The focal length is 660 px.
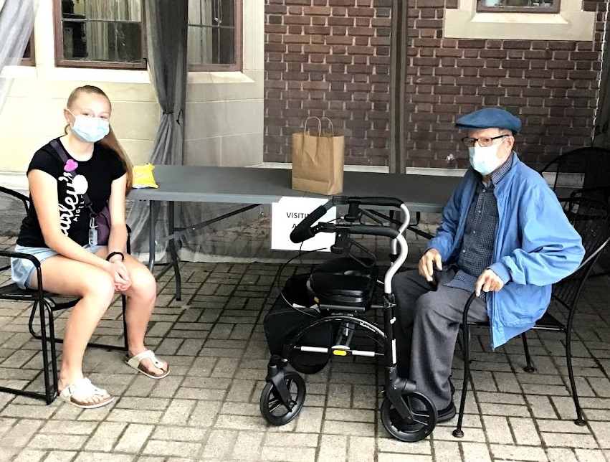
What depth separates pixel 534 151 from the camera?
4590mm

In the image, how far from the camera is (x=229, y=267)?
4.70 m

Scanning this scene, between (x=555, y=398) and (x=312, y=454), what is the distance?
1138 millimetres

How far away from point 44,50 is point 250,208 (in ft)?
7.37

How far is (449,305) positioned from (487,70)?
2.50 metres

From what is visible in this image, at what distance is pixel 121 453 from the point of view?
2381 mm

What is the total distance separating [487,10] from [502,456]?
3.07 meters

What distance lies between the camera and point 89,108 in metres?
2.75

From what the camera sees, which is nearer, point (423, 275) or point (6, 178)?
point (423, 275)

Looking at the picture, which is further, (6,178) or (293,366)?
(6,178)

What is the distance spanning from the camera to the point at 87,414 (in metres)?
2.65

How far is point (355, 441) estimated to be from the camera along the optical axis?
2486 mm

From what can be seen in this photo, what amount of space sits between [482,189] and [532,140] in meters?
2.15

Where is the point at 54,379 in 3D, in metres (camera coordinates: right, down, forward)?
(-1.03, 0.61, 2.74)

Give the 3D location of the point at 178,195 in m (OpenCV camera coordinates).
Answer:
(-0.60, -0.17, 3.17)

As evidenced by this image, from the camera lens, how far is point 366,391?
9.46 ft

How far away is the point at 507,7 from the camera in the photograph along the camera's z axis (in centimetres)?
438

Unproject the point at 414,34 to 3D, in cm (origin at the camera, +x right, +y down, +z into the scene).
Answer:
(74, -132, 445)

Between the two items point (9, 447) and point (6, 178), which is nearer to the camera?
point (9, 447)

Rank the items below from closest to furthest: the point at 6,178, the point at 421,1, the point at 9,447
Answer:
the point at 9,447
the point at 421,1
the point at 6,178

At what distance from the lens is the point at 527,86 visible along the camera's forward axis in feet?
14.6

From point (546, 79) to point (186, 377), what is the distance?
3.09 meters

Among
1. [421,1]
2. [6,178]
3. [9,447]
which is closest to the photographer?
[9,447]
